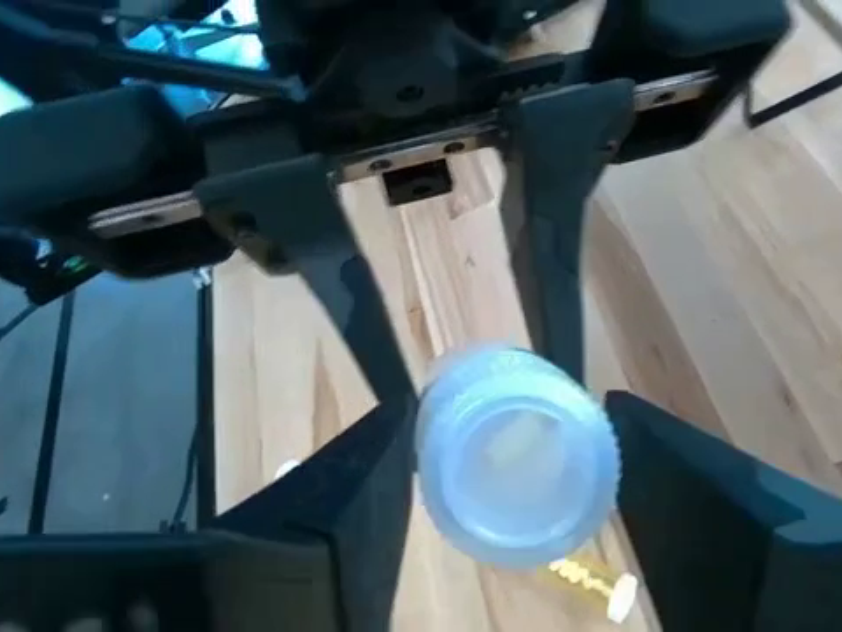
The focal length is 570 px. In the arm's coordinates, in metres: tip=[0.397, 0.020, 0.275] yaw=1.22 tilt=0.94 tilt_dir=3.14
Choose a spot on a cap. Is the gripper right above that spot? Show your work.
Cap: pixel (514, 455)
Where the gripper would land: (520, 413)
Error right in the picture ≈ 0.001 m
Error up in the picture ≈ -0.010 m
Picture right, in the arm's axes = (cos(yaw), sin(yaw)) = (cos(1.22), sin(1.22)) = (0.344, 0.939)
Picture up, in the arm's axes = (-sin(yaw), cos(yaw)) = (-0.939, 0.344)
Move = error right × picture right + error up × picture up = 0.001 × (0.344, 0.939) + (-0.010) × (-0.939, 0.344) = (0.010, -0.003) m
New position = tip + move = (0.397, 0.020) + (0.010, -0.003) = (0.407, 0.017) m
Distance to move = √(0.010² + (-0.003)²) = 0.010 m
Lined up (within 0.02 m)? 0.010 < 0.02, so yes
